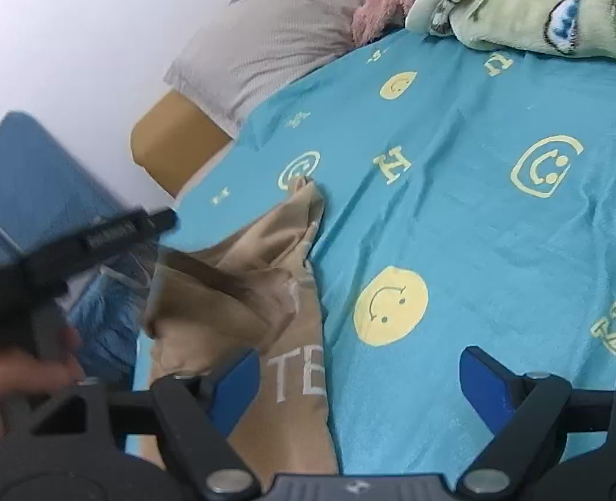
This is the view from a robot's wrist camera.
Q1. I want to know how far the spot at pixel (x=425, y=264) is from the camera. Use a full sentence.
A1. From where the picture was taken, the spot at pixel (x=425, y=264) is about 34.4 centimetres away.

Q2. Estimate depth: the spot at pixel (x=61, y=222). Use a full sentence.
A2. The estimated depth of the spot at pixel (x=61, y=222) from the camera is 121.6 centimetres.

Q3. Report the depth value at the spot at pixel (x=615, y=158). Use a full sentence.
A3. The camera sees the spot at pixel (x=615, y=158) at a depth of 28.5 centimetres.

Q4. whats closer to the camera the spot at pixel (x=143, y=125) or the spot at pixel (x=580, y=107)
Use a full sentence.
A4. Measured from the camera, the closer of the spot at pixel (x=143, y=125) and the spot at pixel (x=580, y=107) is the spot at pixel (x=580, y=107).

